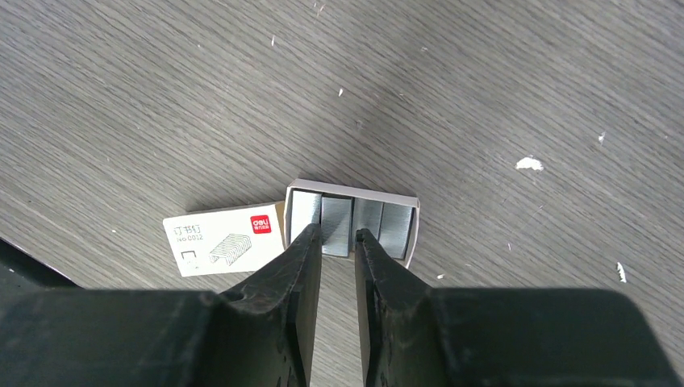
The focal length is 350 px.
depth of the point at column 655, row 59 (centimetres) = 12.5
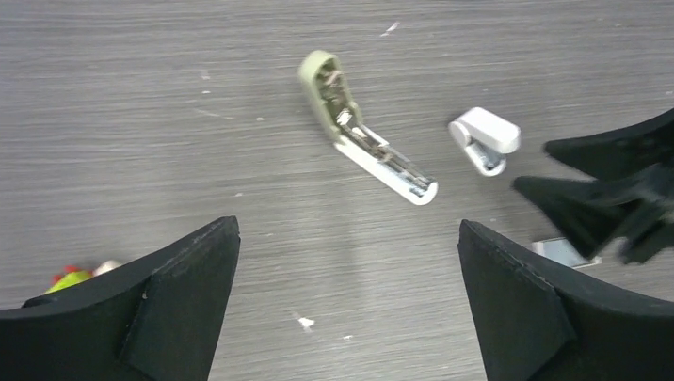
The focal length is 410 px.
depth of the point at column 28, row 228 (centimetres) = 35.4
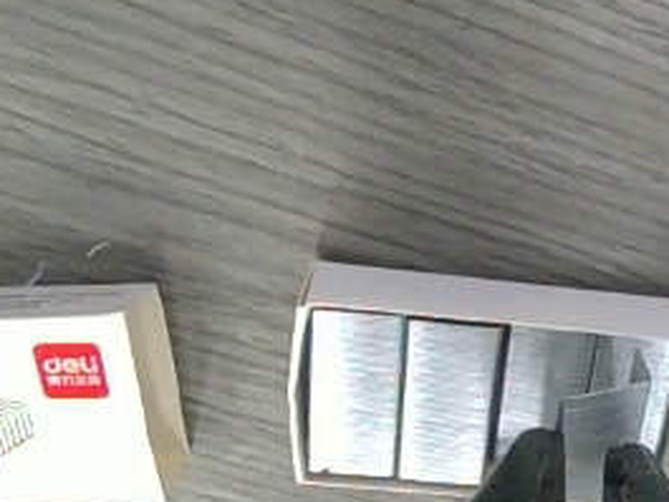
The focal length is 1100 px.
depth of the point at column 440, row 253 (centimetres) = 15.5
